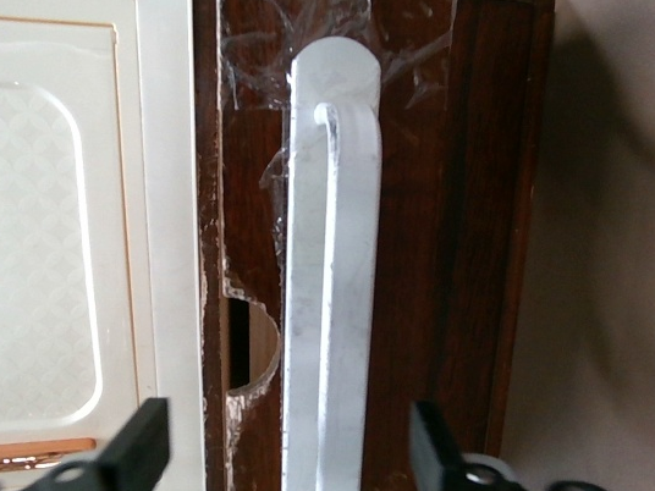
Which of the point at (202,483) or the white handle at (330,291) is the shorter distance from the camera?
The white handle at (330,291)
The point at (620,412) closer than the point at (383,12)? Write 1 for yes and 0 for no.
0
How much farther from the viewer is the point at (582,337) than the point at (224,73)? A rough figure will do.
12 cm
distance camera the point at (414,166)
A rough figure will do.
17 cm
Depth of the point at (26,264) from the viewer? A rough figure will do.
27 cm
